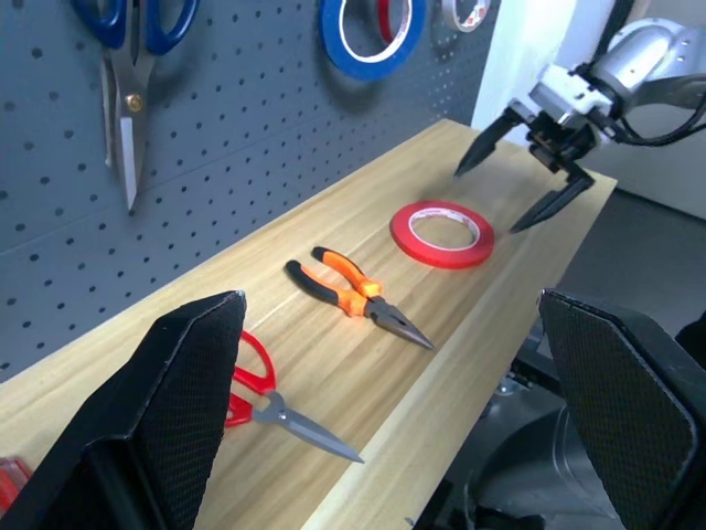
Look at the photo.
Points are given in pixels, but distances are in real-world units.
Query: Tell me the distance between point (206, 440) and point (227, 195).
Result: around 354 mm
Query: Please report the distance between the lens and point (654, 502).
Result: around 65 mm
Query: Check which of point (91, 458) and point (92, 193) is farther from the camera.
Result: point (92, 193)
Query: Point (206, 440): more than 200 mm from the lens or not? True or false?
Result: false
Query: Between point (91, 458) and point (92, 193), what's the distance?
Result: around 294 mm
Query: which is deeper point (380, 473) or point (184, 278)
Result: point (184, 278)
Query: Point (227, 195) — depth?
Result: around 407 mm
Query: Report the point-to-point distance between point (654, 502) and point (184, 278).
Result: around 392 mm
